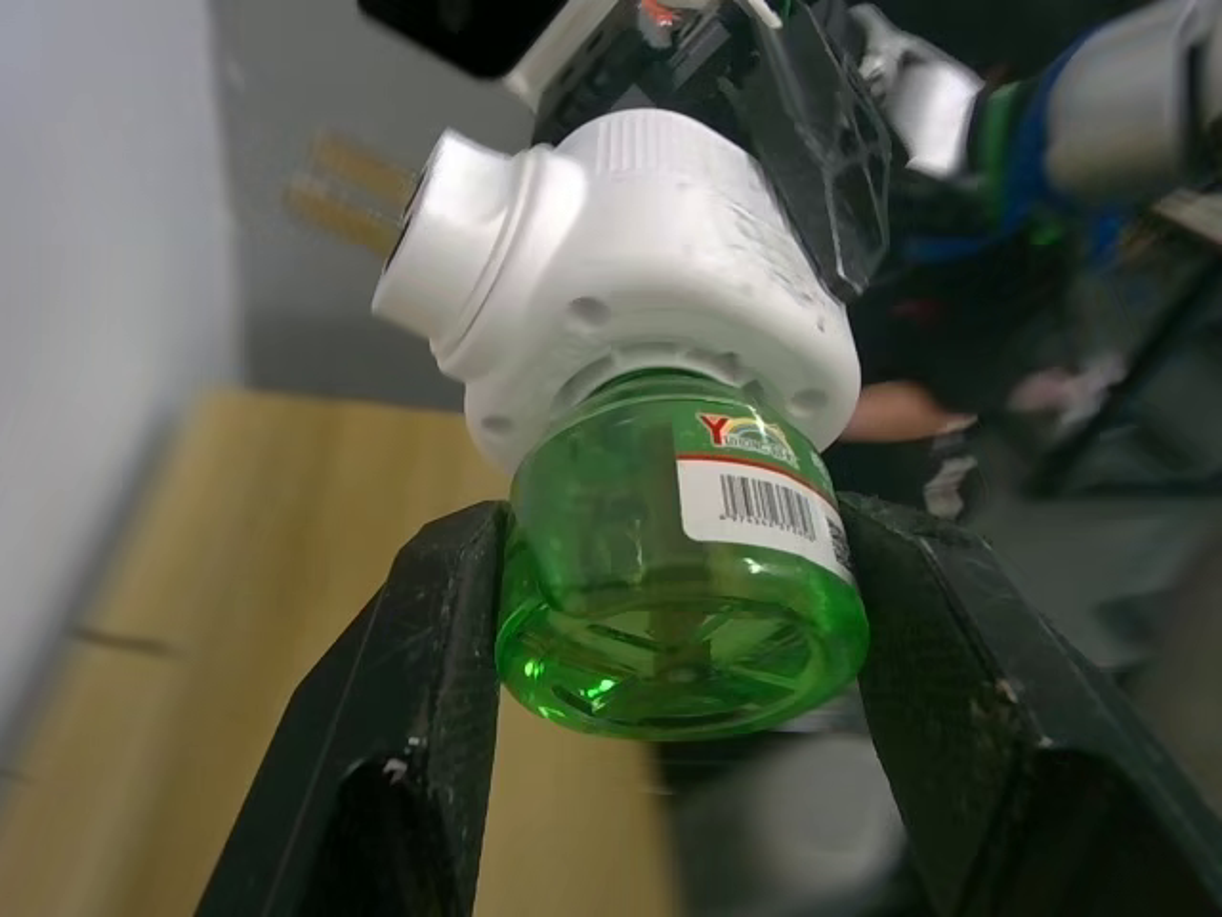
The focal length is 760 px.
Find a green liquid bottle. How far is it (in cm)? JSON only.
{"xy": [680, 602], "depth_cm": 7.3}
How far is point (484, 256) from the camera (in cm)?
10.3
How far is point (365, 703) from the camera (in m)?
0.06
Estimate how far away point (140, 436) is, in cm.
41.5
